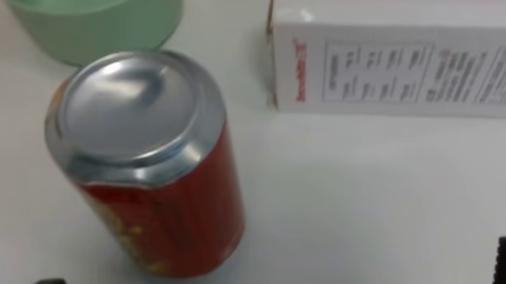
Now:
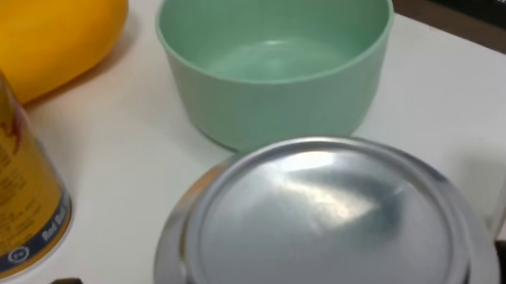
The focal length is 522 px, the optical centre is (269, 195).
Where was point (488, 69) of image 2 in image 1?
out of view
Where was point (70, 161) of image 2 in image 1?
out of view
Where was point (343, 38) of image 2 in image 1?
out of view
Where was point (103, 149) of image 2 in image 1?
[12, 98]
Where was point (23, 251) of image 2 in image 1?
out of view
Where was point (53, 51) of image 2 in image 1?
out of view
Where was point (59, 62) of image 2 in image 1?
out of view
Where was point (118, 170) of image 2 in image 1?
[31, 112]
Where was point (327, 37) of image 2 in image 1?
out of view
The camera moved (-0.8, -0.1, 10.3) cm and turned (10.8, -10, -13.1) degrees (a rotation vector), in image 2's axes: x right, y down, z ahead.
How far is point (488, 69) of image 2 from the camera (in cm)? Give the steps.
In image 1: out of view, so can't triangulate
Depth ≈ 28.9 cm
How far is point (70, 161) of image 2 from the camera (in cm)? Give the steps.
In image 1: out of view, so can't triangulate
Depth ≈ 26.2 cm
